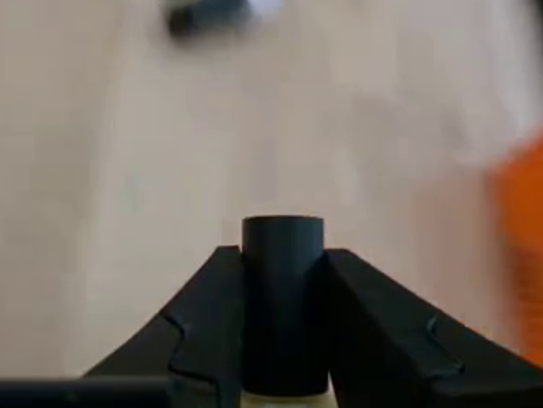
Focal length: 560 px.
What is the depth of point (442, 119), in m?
0.288
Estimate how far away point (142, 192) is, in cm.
17.2
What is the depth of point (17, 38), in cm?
16.7
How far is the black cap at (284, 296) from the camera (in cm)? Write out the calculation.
Real size: about 2.8 cm
Endpoints: (284, 215), (284, 395)
Size in the image = 395 - 215 = 180 px
Distance from the camera = focal length * real size / size in the image = 560 * 2.8 / 180 = 8.7 cm
